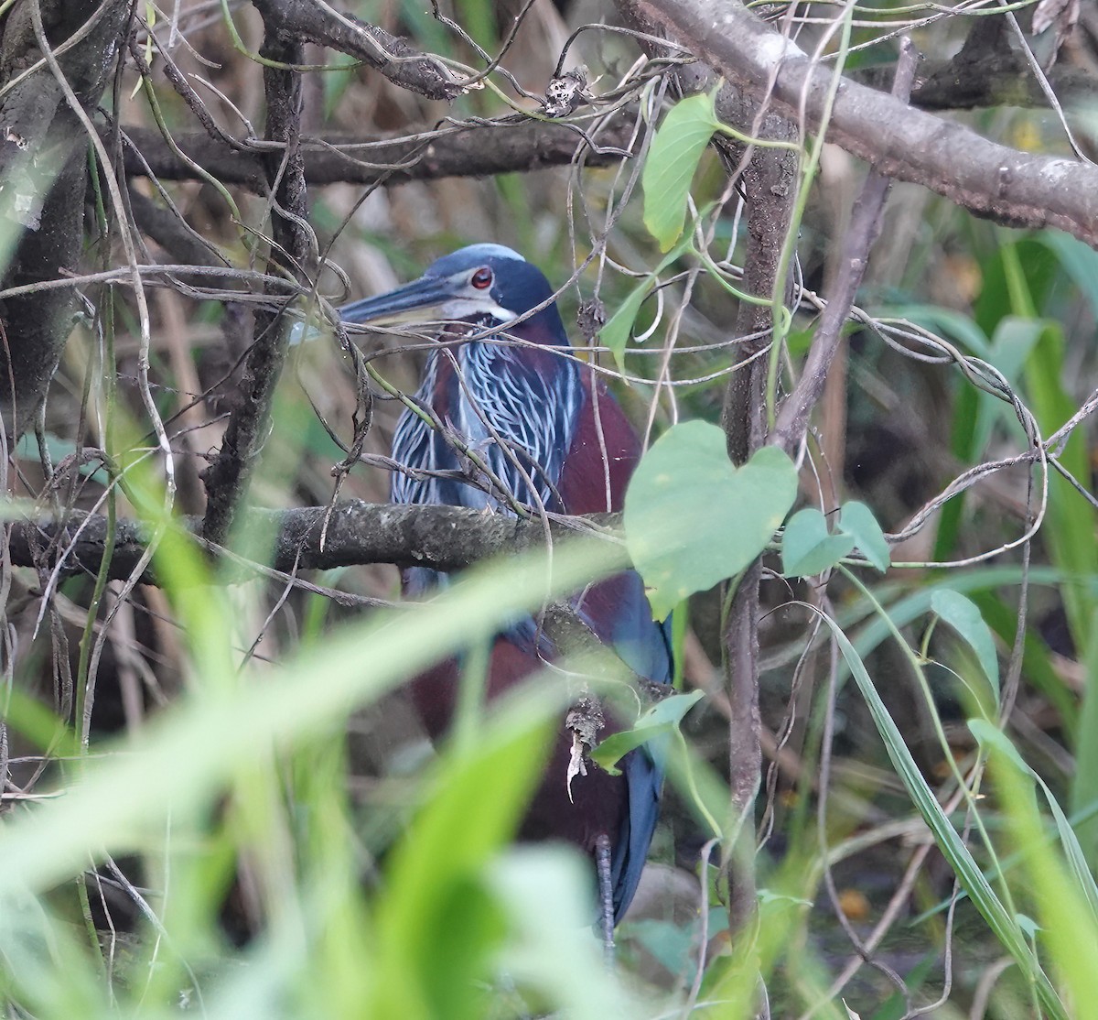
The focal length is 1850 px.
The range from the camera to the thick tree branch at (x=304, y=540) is 100.9 centimeters.
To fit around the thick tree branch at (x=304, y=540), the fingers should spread 3.1 centimeters.
